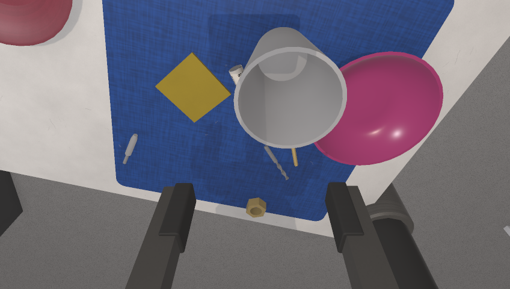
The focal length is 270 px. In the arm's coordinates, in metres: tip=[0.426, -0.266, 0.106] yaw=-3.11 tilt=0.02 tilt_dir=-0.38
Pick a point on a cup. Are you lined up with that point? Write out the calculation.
Cup: at (289, 91)
Spot straight below the gripper: (262, 71)
Error right in the image ≈ 0.028 m
Error up in the image ≈ -0.013 m
Image right, in the arm's axes = (cos(yaw), sin(yaw)) = (cos(-3.11), sin(-3.11)) = (-1.000, -0.032)
Image up, in the arm's axes = (-sin(yaw), cos(yaw)) = (0.032, -1.000)
Move = error right × image right + error up × image up = 0.028 × (-1.000, -0.032) + (-0.013) × (0.032, -1.000) = (-0.028, 0.012) m
New position = tip + move = (0.426, -0.266) + (-0.028, 0.012) = (0.398, -0.254) m
Distance to move = √((-0.028)² + 0.012²) = 0.030 m
Lined up (within 0.02 m)? 0.030 ≥ 0.02, so no
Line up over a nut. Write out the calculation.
Nut: at (255, 211)
Spot straight below the gripper: (262, 71)
Error right in the image ≈ -0.009 m
Error up in the image ≈ -0.212 m
Image right, in the arm's axes = (cos(yaw), sin(yaw)) = (cos(-3.11), sin(-3.11)) = (-1.000, -0.032)
Image up, in the arm's axes = (-sin(yaw), cos(yaw)) = (0.032, -1.000)
Move = error right × image right + error up × image up = -0.009 × (-1.000, -0.032) + (-0.212) × (0.032, -1.000) = (0.002, 0.212) m
New position = tip + move = (0.426, -0.266) + (0.002, 0.212) = (0.428, -0.054) m
Distance to move = √(0.002² + 0.212²) = 0.212 m
Lined up to begin with (within 0.02 m)? 0.212 ≥ 0.02, so no
